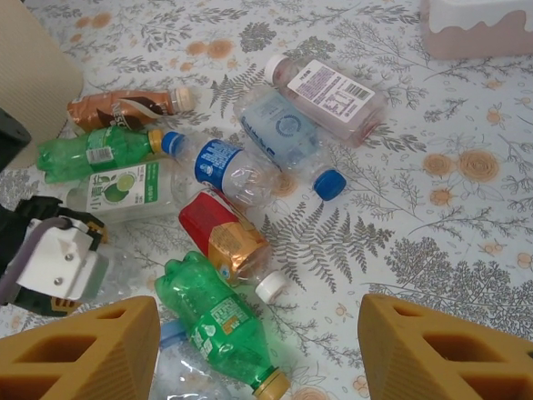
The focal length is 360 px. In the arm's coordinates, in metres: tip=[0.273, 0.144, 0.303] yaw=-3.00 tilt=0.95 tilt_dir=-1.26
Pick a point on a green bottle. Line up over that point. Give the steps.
Green bottle: pixel (219, 325)
Spot straight below the gripper: (326, 350)
Gap right in the picture ≈ -0.088 m
Gap up in the picture ≈ 0.021 m
Picture right, in the arm's axes = (cos(yaw), sin(yaw)) = (cos(-3.00), sin(-3.00)) = (-0.990, -0.141)
Picture up, in the arm's axes = (-sin(yaw), cos(yaw)) = (0.141, -0.990)
Move = gap right × picture right + gap up × picture up = -0.088 × (-0.990, -0.141) + 0.021 × (0.141, -0.990) = (0.090, -0.008) m
Target = tip + move = (0.273, 0.144) + (0.090, -0.008) = (0.363, 0.136) m
Length of the move = √(0.090² + (-0.008)²) = 0.090 m
Lined up before moving (within 0.02 m)? 0.090 ≥ 0.02, so no
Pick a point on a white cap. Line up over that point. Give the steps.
White cap: pixel (272, 285)
Spot straight below the gripper: (326, 350)
Gap right in the picture ≈ -0.043 m
Gap up in the picture ≈ 0.057 m
Picture right, in the arm's axes = (cos(yaw), sin(yaw)) = (cos(-3.00), sin(-3.00)) = (-0.990, -0.141)
Picture up, in the arm's axes = (-sin(yaw), cos(yaw)) = (0.141, -0.990)
Move = gap right × picture right + gap up × picture up = -0.043 × (-0.990, -0.141) + 0.057 × (0.141, -0.990) = (0.051, -0.050) m
Target = tip + move = (0.273, 0.144) + (0.051, -0.050) = (0.324, 0.094) m
Length of the move = √(0.051² + (-0.050)²) = 0.071 m
Lined up before moving (within 0.02 m)? 0.071 ≥ 0.02, so no
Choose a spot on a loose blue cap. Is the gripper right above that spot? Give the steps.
Loose blue cap: pixel (330, 184)
Spot straight below the gripper: (326, 350)
Gap right in the picture ≈ 0.021 m
Gap up in the picture ≈ 0.158 m
Picture right, in the arm's axes = (cos(yaw), sin(yaw)) = (cos(-3.00), sin(-3.00)) = (-0.990, -0.141)
Picture up, in the arm's axes = (-sin(yaw), cos(yaw)) = (0.141, -0.990)
Move = gap right × picture right + gap up × picture up = 0.021 × (-0.990, -0.141) + 0.158 × (0.141, -0.990) = (0.001, -0.159) m
Target = tip + move = (0.273, 0.144) + (0.001, -0.159) = (0.274, -0.015) m
Length of the move = √(0.001² + (-0.159)²) = 0.159 m
Lined up (within 0.02 m)? 0.159 ≥ 0.02, so no
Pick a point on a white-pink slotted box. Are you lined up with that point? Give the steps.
White-pink slotted box: pixel (487, 6)
Spot straight below the gripper: (326, 350)
Gap right in the picture ≈ 0.203 m
Gap up in the picture ≈ 0.322 m
Picture right, in the arm's axes = (cos(yaw), sin(yaw)) = (cos(-3.00), sin(-3.00)) = (-0.990, -0.141)
Picture up, in the arm's axes = (-sin(yaw), cos(yaw)) = (0.141, -0.990)
Move = gap right × picture right + gap up × picture up = 0.203 × (-0.990, -0.141) + 0.322 × (0.141, -0.990) = (-0.156, -0.347) m
Target = tip + move = (0.273, 0.144) + (-0.156, -0.347) = (0.117, -0.203) m
Length of the move = √((-0.156)² + (-0.347)²) = 0.380 m
Lined up (within 0.02 m)? 0.380 ≥ 0.02, so no
